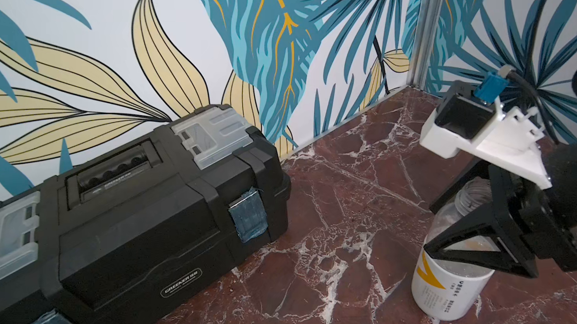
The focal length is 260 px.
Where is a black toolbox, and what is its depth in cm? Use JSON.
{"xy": [81, 259], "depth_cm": 28.2}
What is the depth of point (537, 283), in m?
0.359
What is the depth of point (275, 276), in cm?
42.4
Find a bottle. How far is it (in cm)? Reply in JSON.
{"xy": [447, 283], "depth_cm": 29.2}
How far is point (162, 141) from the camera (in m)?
0.392
